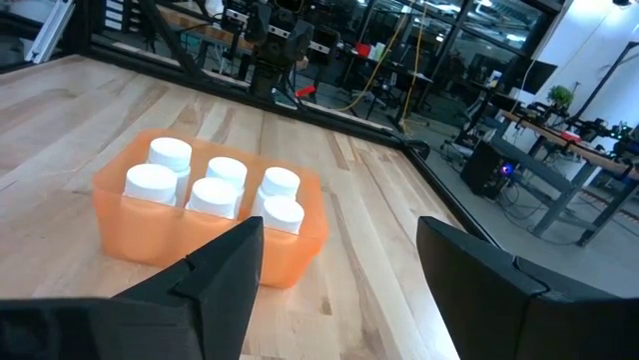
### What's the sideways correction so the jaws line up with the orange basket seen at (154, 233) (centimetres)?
About 13.3 cm to the left.

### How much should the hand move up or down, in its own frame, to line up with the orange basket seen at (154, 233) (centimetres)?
Shift 6.8 cm down.

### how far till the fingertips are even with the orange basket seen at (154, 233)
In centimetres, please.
Approximately 11.8 cm.

